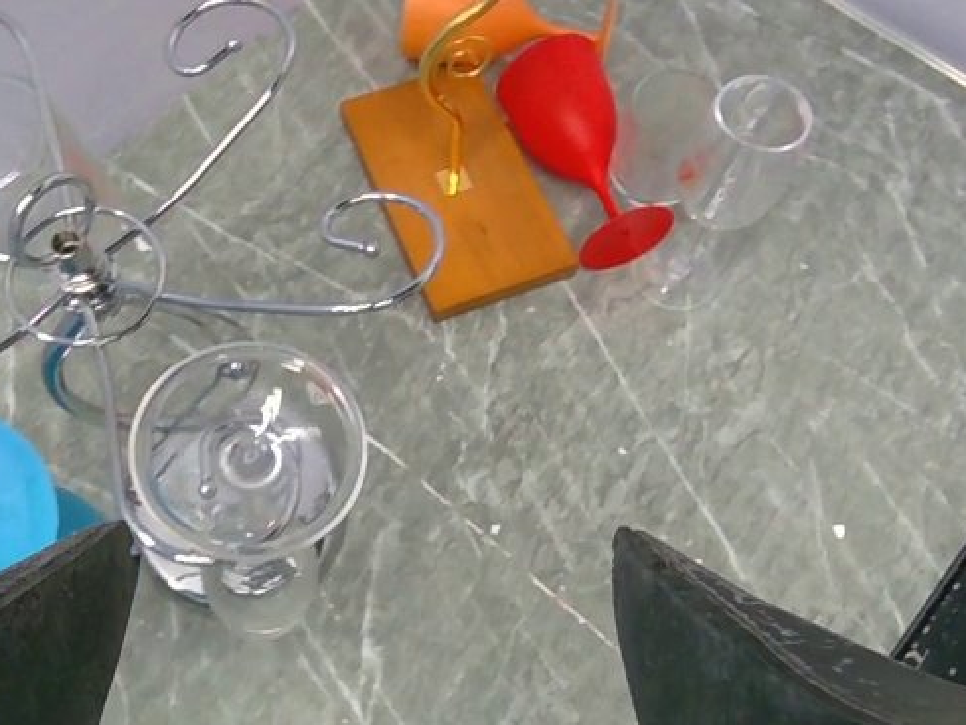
Input: Is the gripper currently to the right of the silver rack at (85, 263), so that it must move left? Reply YES or NO.
Output: YES
